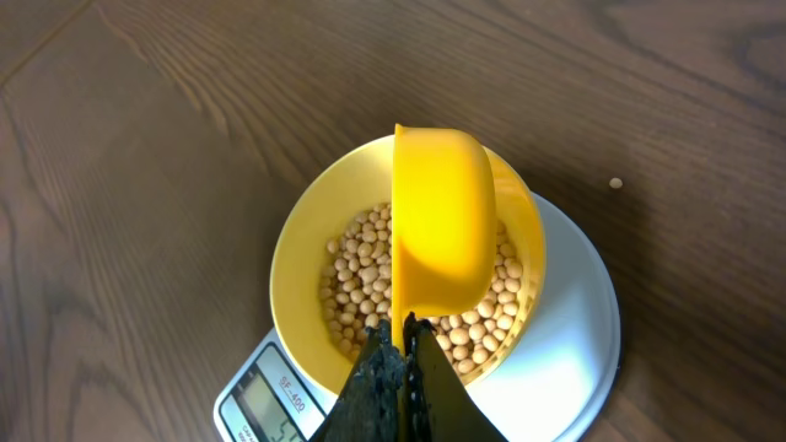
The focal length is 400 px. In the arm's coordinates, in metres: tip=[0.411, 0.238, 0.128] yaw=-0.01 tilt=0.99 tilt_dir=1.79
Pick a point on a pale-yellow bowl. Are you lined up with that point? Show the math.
Pale-yellow bowl: at (350, 188)
Going straight down, the gripper lands at: (473, 409)
Gap right in the picture ≈ -0.041 m
Gap up in the picture ≈ 0.096 m
Picture right, in the arm's axes = (cos(yaw), sin(yaw)) = (cos(-0.01), sin(-0.01)) = (1.000, -0.010)
Picture up, in the arm's axes = (-sin(yaw), cos(yaw)) = (0.010, 1.000)
Move = gap right * picture right + gap up * picture up = -0.041 * (1.000, -0.010) + 0.096 * (0.010, 1.000) = (-0.040, 0.096) m
Goal = tip + move = (0.411, 0.238) + (-0.040, 0.096) = (0.371, 0.334) m
Distance to move = sqrt((-0.040)^2 + 0.096^2) = 0.104 m
Lined up (within 0.02 m)? 0.104 >= 0.02, so no
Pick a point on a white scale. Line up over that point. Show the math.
White scale: at (542, 394)
Going straight down, the gripper lands at: (473, 409)
Gap right in the picture ≈ 0.034 m
Gap up in the picture ≈ 0.001 m
Picture right, in the arm's axes = (cos(yaw), sin(yaw)) = (cos(-0.01), sin(-0.01)) = (1.000, -0.010)
Picture up, in the arm's axes = (-sin(yaw), cos(yaw)) = (0.010, 1.000)
Move = gap right * picture right + gap up * picture up = 0.034 * (1.000, -0.010) + 0.001 * (0.010, 1.000) = (0.034, 0.001) m
Goal = tip + move = (0.411, 0.238) + (0.034, 0.001) = (0.445, 0.239) m
Distance to move = sqrt(0.034^2 + 0.001^2) = 0.034 m
Lined up before the move (within 0.02 m)? 0.034 >= 0.02, so no
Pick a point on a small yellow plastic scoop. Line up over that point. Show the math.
Small yellow plastic scoop: at (443, 240)
Going straight down, the gripper lands at: (473, 409)
Gap right in the picture ≈ 0.015 m (measured parallel to the ground, though from here the point appears left of the landing spot)
Gap up in the picture ≈ 0.033 m
Picture right, in the arm's axes = (cos(yaw), sin(yaw)) = (cos(-0.01), sin(-0.01)) = (1.000, -0.010)
Picture up, in the arm's axes = (-sin(yaw), cos(yaw)) = (0.010, 1.000)
Move = gap right * picture right + gap up * picture up = 0.015 * (1.000, -0.010) + 0.033 * (0.010, 1.000) = (0.015, 0.033) m
Goal = tip + move = (0.411, 0.238) + (0.015, 0.033) = (0.426, 0.271) m
Distance to move = sqrt(0.015^2 + 0.033^2) = 0.036 m
Lined up before the move (within 0.02 m)? 0.036 >= 0.02, so no
